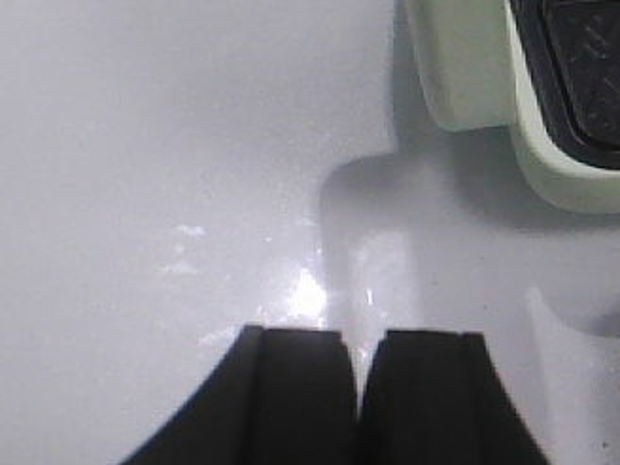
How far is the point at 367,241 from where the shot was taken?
16.88 inches

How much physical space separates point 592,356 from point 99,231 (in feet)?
0.761

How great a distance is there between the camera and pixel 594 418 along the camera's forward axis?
370 millimetres

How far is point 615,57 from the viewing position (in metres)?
0.410

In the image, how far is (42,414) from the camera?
394 mm

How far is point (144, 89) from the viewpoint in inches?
19.64

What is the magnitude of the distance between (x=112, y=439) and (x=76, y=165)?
15.1 centimetres

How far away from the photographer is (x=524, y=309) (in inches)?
15.78

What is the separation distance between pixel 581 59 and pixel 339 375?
33.9 cm

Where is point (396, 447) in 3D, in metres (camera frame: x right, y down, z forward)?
(0.008, 0.021, 0.091)

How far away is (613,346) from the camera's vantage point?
0.387 meters

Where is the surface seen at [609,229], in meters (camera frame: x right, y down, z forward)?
(0.138, -0.001, 0.419)

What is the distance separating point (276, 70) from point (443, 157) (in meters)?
0.108

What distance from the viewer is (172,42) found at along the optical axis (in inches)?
20.42

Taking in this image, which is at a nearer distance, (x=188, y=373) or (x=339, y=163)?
(x=188, y=373)

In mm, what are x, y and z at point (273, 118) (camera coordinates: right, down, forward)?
(-19, -59, 479)

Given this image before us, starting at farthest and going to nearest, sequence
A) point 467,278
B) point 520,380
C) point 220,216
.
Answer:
point 220,216 > point 467,278 > point 520,380

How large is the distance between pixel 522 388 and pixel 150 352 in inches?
6.23

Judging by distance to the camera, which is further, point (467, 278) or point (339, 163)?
point (339, 163)

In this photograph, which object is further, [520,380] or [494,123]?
[520,380]

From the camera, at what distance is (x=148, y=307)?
0.419 metres

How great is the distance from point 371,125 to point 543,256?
113mm

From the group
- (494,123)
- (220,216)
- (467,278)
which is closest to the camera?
(494,123)
